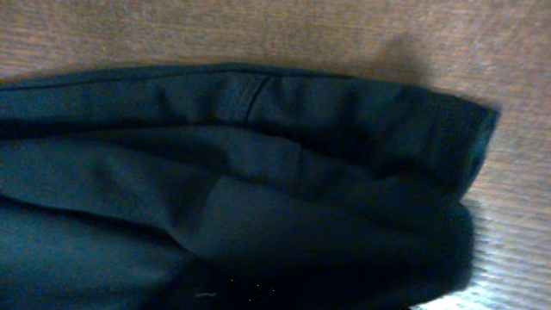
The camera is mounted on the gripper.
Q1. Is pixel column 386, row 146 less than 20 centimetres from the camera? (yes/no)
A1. Yes

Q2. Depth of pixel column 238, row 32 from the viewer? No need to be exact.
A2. 9 centimetres

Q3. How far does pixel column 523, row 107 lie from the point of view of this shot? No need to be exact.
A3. 8 centimetres

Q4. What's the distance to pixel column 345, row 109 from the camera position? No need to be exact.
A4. 9 centimetres

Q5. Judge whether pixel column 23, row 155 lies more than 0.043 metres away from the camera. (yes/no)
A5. Yes

